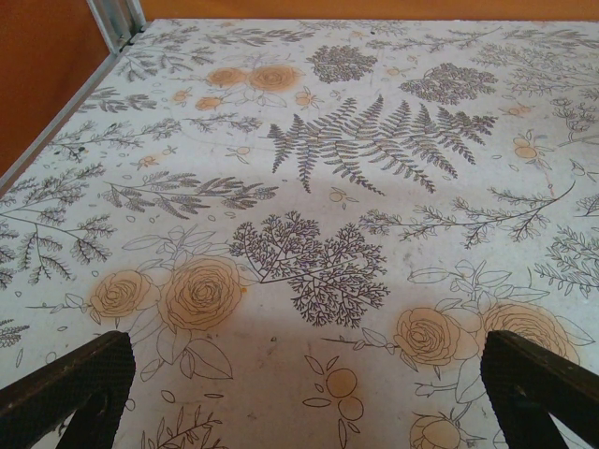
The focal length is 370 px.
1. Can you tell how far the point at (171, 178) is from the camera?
Approx. 23.1 centimetres
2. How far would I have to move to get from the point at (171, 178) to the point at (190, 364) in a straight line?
Approx. 12.1 centimetres
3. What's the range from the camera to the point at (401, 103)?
Approx. 26.7 centimetres
